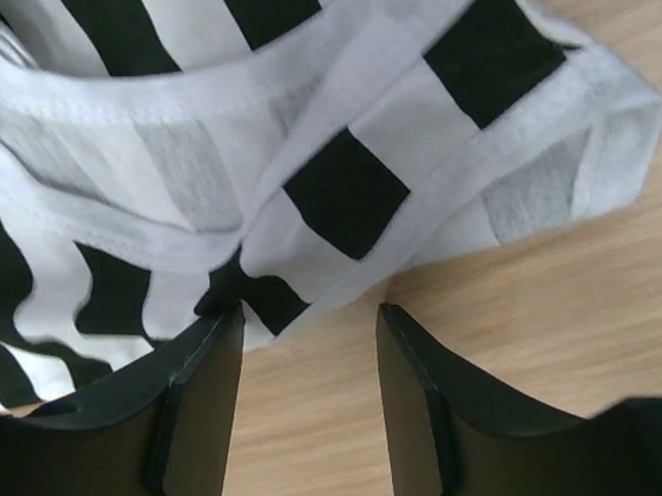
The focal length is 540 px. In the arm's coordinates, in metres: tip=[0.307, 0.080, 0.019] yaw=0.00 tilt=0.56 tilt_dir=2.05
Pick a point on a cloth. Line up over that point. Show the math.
Cloth: at (146, 125)
Going straight down, the gripper lands at: (306, 318)
Gap right in the image ≈ -0.047 m
Gap up in the image ≈ 0.049 m
Image right, in the arm's axes = (cos(yaw), sin(yaw)) = (cos(0.00), sin(0.00)) = (1.000, 0.000)
Image up, in the arm's axes = (-sin(yaw), cos(yaw)) = (0.000, 1.000)
Move = gap right × image right + gap up × image up = -0.047 × (1.000, 0.000) + 0.049 × (0.000, 1.000) = (-0.047, 0.049) m
Target = tip + move = (0.307, 0.080) + (-0.047, 0.049) = (0.260, 0.129) m
Length of the move = √((-0.047)² + 0.049²) = 0.068 m
Lined up before the move (within 0.02 m)? 0.068 ≥ 0.02, so no
